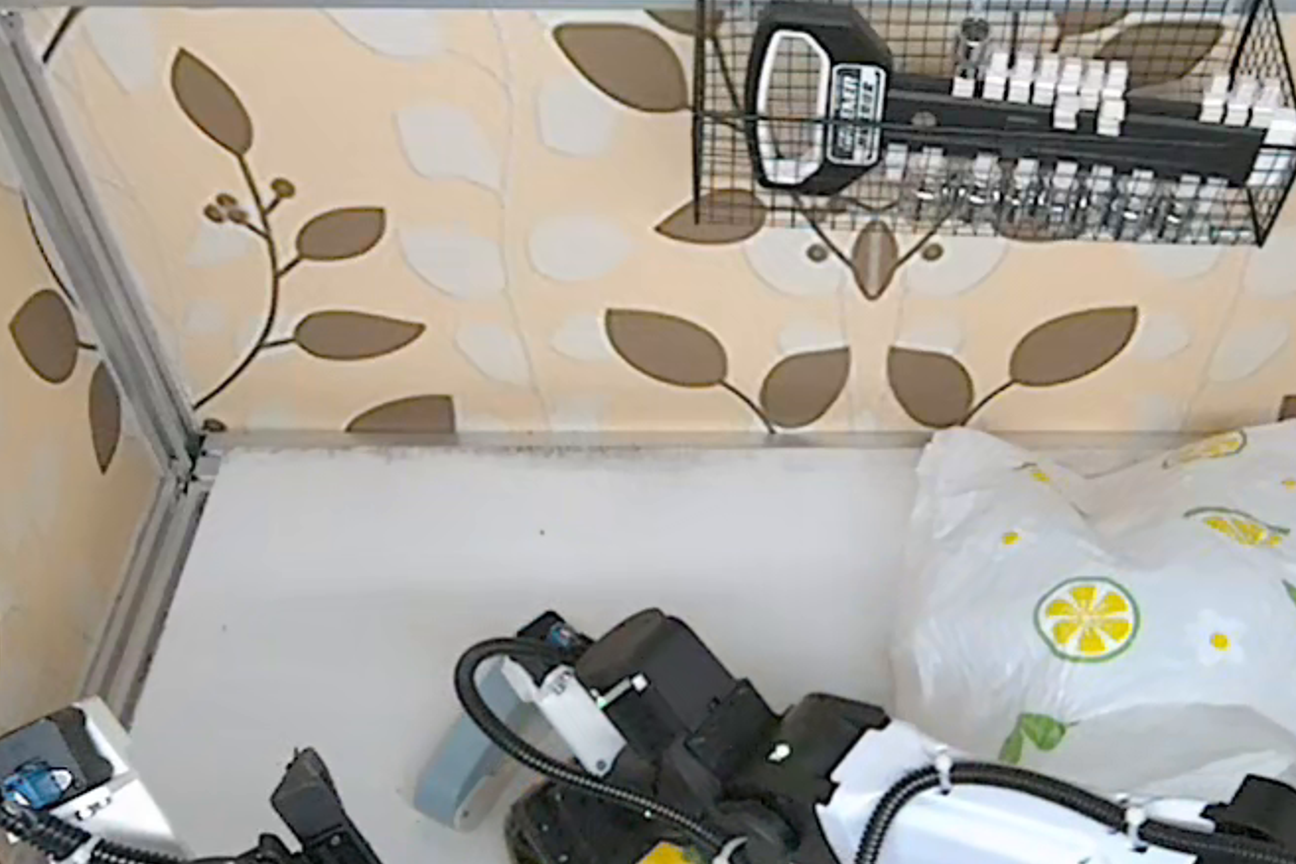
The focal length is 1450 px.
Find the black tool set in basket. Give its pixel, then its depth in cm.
(827, 113), 86.1 cm
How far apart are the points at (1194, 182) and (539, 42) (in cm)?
44.5
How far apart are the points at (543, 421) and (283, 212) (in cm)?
27.1
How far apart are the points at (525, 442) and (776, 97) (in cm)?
46.3
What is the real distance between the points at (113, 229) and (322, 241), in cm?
15.6
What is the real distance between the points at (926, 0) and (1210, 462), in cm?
38.2
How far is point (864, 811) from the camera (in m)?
0.64
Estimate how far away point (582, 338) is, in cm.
118.5
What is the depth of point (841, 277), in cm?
113.9
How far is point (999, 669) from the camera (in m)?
0.93
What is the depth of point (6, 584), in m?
1.01
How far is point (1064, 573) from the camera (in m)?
0.93
